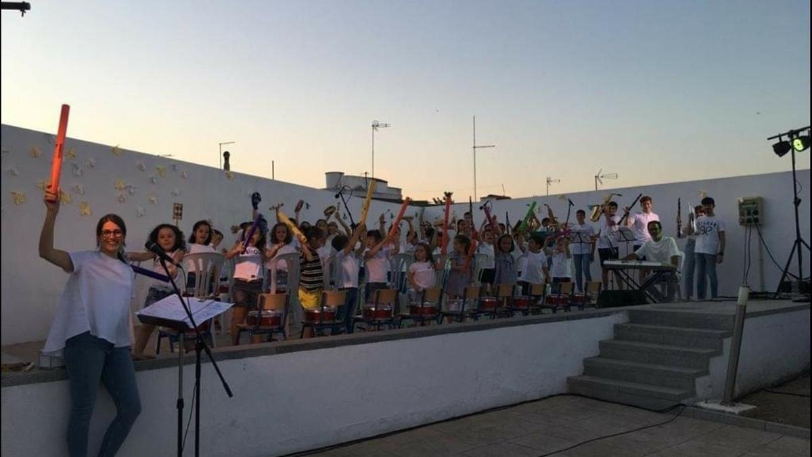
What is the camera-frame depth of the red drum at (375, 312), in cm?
640.2
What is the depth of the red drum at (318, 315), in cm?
601.6
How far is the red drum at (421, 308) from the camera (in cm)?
691.0
